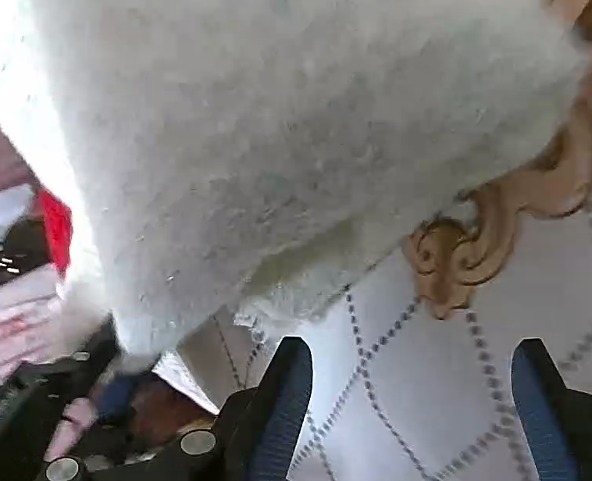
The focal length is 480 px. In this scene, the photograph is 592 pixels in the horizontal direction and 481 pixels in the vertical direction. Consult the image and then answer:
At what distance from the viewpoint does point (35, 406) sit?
16.0 cm

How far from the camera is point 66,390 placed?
0.171m

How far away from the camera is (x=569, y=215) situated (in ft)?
0.390

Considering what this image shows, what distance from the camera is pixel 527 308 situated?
0.462 ft

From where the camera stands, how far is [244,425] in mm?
93

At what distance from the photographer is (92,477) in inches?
3.20
